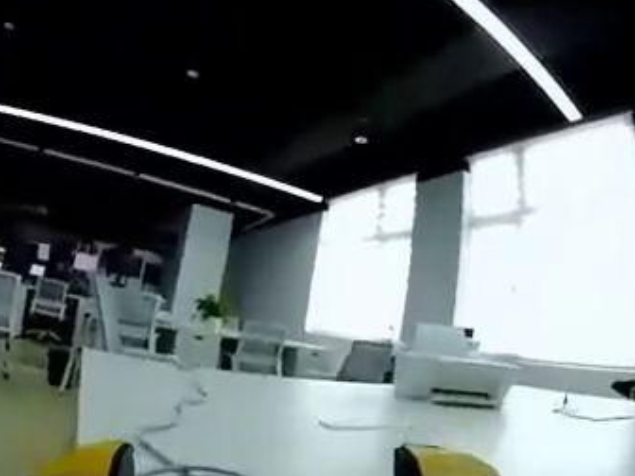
Q: Find the printer and give the pixel. If something is missing from the image, reply none.
A: (458,373)
Q: Give me the depth of the spot at pixel (284,357). A rough figure will do. Spell it out.
A: Three hundred sixty-six centimetres.
Q: Distance of the spot at pixel (348,365) from the lens? A rough figure will do. Spell it out.
A: Three hundred twenty-one centimetres.
